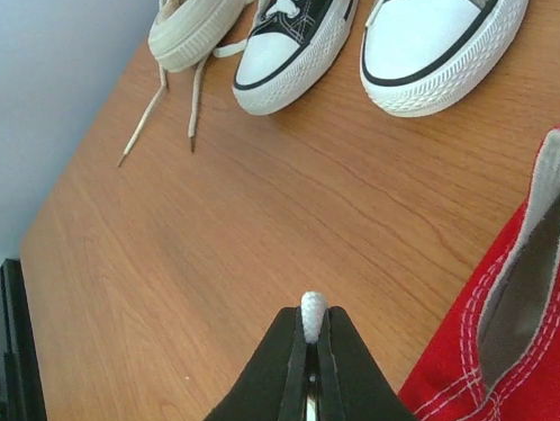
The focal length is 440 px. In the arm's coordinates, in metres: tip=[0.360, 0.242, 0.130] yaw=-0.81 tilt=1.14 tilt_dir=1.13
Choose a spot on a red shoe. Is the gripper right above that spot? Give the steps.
Red shoe: at (547, 354)
Spot straight below the gripper: (437, 366)
Error right in the picture ≈ 0.028 m
Error up in the picture ≈ 0.004 m
Picture right, in the arm's axes = (cos(yaw), sin(yaw)) = (cos(-0.81), sin(-0.81)) = (0.689, -0.724)
Picture up, in the arm's axes = (-sin(yaw), cos(yaw)) = (0.724, 0.689)
Move = error right · picture right + error up · picture up = 0.028 · (0.689, -0.724) + 0.004 · (0.724, 0.689) = (0.022, -0.018) m
Target = tip + move = (0.360, 0.242) + (0.022, -0.018) = (0.382, 0.224) m
Distance to move = √(0.022² + (-0.018)²) = 0.028 m
Lined up (within 0.02 m)? 0.028 ≥ 0.02, so no
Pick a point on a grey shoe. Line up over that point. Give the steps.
Grey shoe: at (446, 16)
Spot straight below the gripper: (437, 366)
Error right in the picture ≈ 0.024 m
Error up in the picture ≈ 0.158 m
Picture right, in the arm's axes = (cos(yaw), sin(yaw)) = (cos(-0.81), sin(-0.81)) = (0.689, -0.724)
Picture up, in the arm's axes = (-sin(yaw), cos(yaw)) = (0.724, 0.689)
Move = error right · picture right + error up · picture up = 0.024 · (0.689, -0.724) + 0.158 · (0.724, 0.689) = (0.131, 0.091) m
Target = tip + move = (0.360, 0.242) + (0.131, 0.091) = (0.491, 0.333) m
Distance to move = √(0.131² + 0.091²) = 0.160 m
Lined up before the move (within 0.02 m)? 0.160 ≥ 0.02, so no
